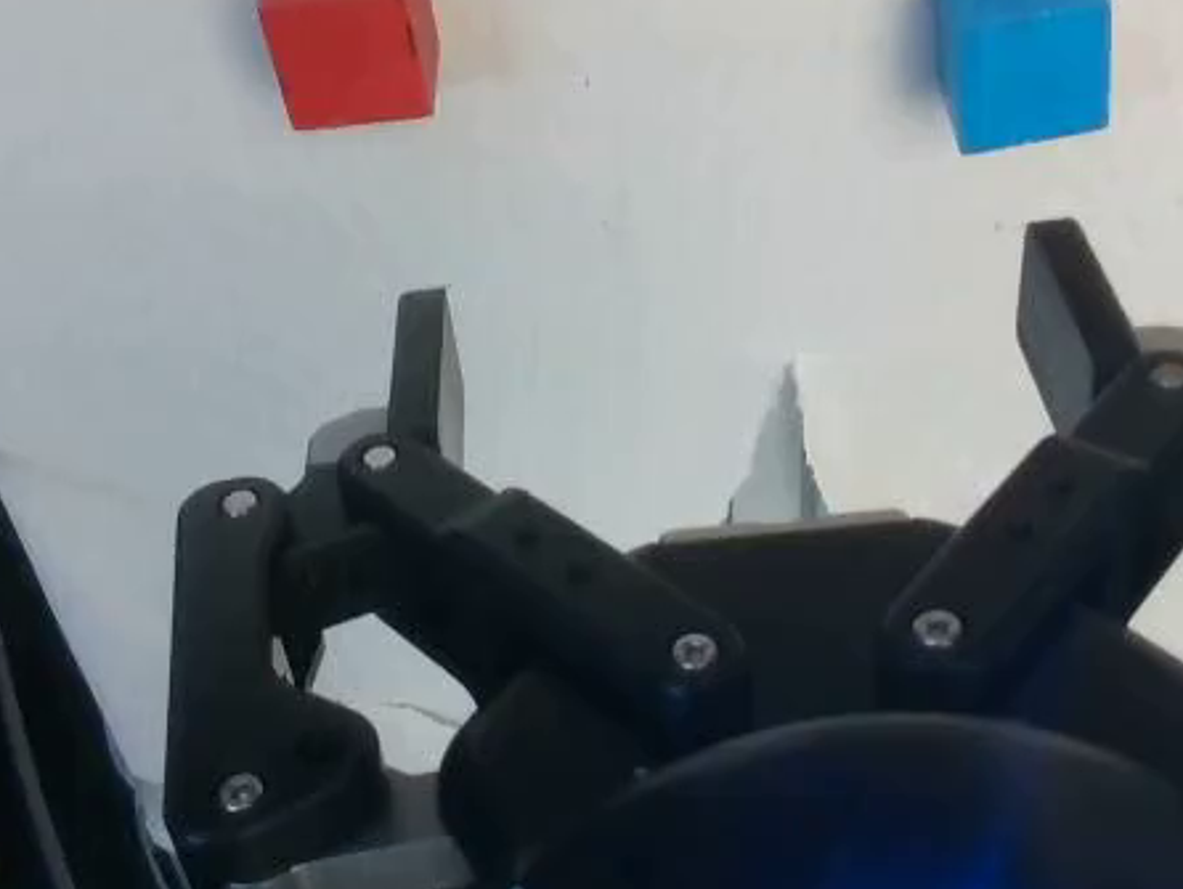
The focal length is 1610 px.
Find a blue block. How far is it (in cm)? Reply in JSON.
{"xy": [1025, 41], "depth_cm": 52.7}
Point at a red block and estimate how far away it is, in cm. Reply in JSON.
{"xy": [351, 19], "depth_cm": 53.0}
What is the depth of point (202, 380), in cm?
71.5
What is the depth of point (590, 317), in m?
0.680
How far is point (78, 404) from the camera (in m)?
0.728
